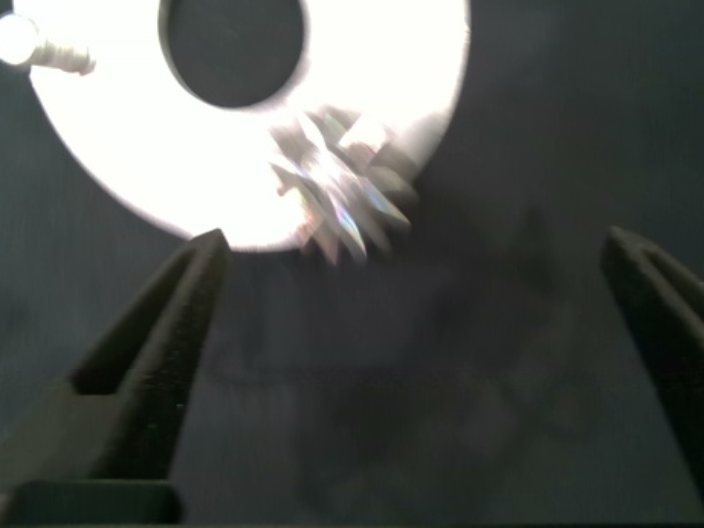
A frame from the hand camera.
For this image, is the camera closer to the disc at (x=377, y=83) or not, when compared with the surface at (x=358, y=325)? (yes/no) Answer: Yes
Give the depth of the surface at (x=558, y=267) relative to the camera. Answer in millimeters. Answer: 177mm
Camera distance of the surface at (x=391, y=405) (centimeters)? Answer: 19.7cm
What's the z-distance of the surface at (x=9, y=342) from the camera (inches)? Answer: 7.7in
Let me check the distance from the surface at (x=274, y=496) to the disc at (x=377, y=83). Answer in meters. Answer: 0.172m
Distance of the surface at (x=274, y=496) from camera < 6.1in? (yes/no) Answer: No
